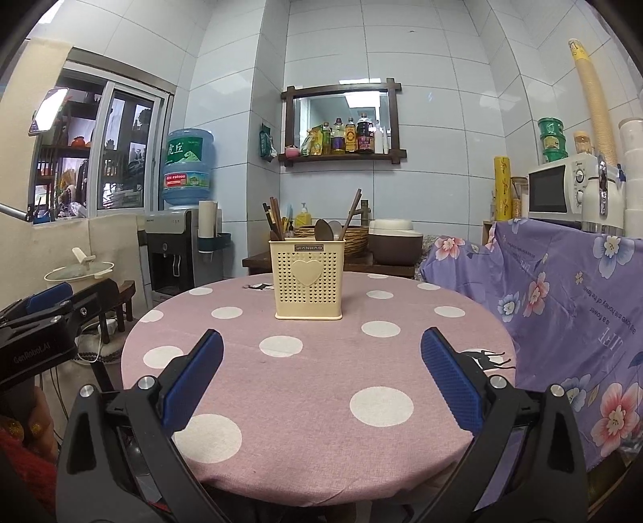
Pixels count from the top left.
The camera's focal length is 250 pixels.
Operator: Give the depth of the utensil holder seen at (308, 279) relative to the camera. Give it in cm. Format: JSON
Robot: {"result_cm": 46.1}
Operator: Depth reading at point (212, 113)? Give it in cm. Format: JSON
Robot: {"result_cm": 113.3}
Operator: Of the round counter seen at (322, 402) and point (273, 74), which lies nearer to the camera? Format: JSON
Robot: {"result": "round counter seen at (322, 402)"}
Operator: Seen from the camera, which is farther off, point (490, 310) or point (218, 152)? Format: JSON
Robot: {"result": "point (218, 152)"}
Operator: what depth is point (196, 142) at
Give it in cm. Format: JSON
Robot: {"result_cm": 98.1}
Operator: depth check: point (185, 419) vs point (211, 455), which is farther
Format: JSON
Robot: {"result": "point (211, 455)"}
Operator: Report the point-to-point distance between the round counter seen at (322, 402) and point (218, 152). Give it in cm. Format: JSON
Robot: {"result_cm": 130.3}
